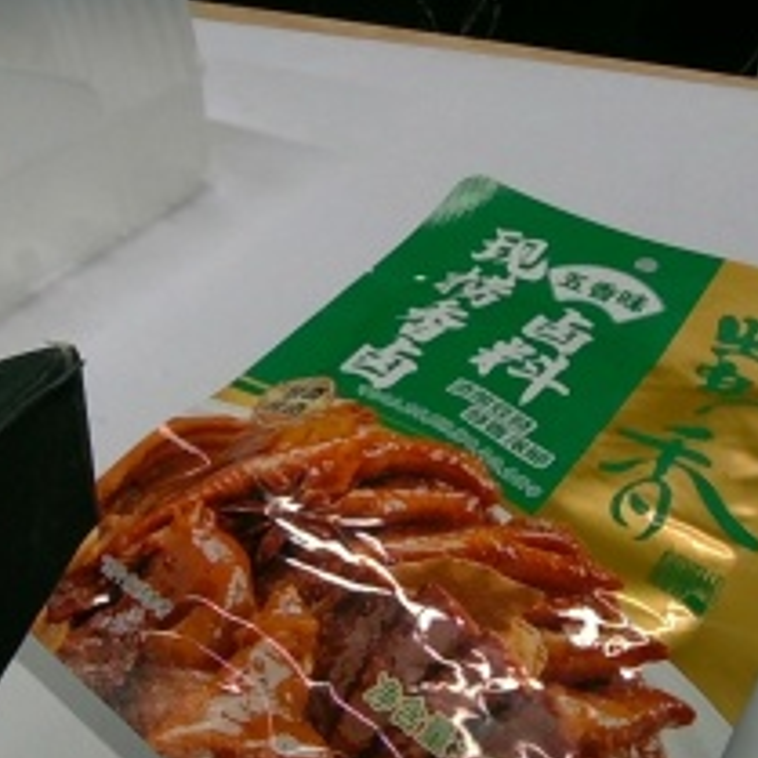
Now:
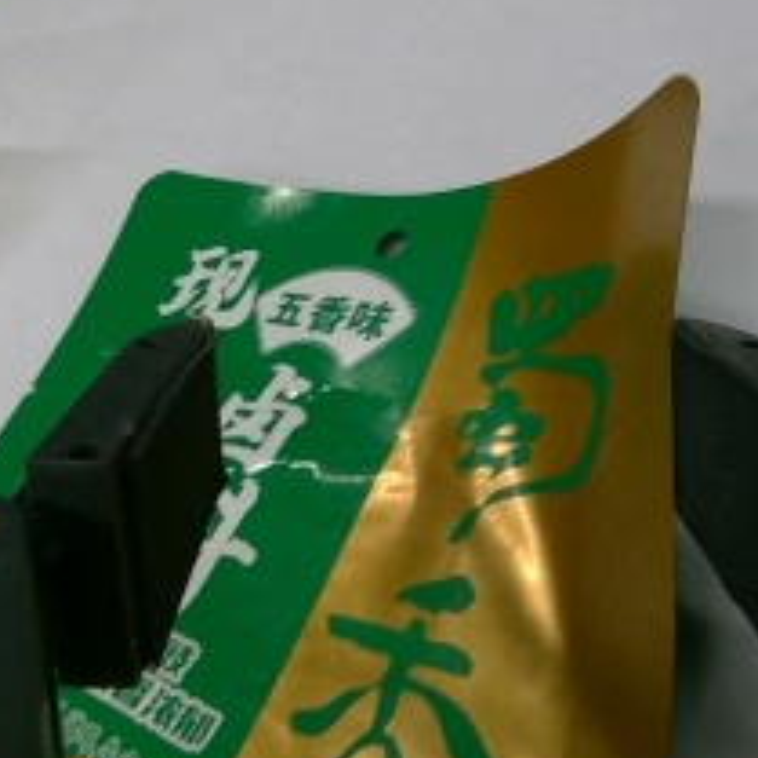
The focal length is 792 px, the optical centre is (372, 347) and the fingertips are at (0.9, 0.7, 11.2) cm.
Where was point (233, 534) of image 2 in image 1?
[554, 378]
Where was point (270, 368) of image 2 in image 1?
[562, 309]
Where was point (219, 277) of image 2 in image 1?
[518, 249]
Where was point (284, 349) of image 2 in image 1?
[571, 302]
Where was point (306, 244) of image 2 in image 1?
[584, 248]
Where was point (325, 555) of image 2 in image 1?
[614, 401]
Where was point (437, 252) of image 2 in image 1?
[680, 280]
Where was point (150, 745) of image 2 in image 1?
[510, 457]
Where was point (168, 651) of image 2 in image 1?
[516, 420]
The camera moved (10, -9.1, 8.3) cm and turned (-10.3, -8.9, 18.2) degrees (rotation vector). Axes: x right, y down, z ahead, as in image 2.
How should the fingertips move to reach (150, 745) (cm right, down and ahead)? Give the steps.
Match in image 1: (510, 457)
Lens distortion: small
Corrected for the turn = (510, 457) rotated by (10.3, 8.9, -18.2) degrees = (645, 247)
Shift in y = 247 - 745 = -498 px
Pixels from centre = 247 - 347 = -100 px
Depth = (focal length · move down - pixels from centre · move ahead) / shift = (792 · (-9.1) - (-100) · 8.3) / (-498) = (-7207.2 - (-830)) / (-498) = -6377.2 / (-498) = 12.8 cm
Right of the camera = (x - centre x) · depth / focal length = (150 - 372) · 12.8 / 792 = -3.6 cm
Down from the camera = (y - centre y) · depth / focal length = (745 - 347) · 12.8 / 792 = 6.4 cm
From the fingertips = (right, down, depth) - fingertips = (-3.6, 6.4, 12.8) - (0.9, 0.7, 11.2) = (-4.5, 5.7, 1.6) cm
Between the fingers? no
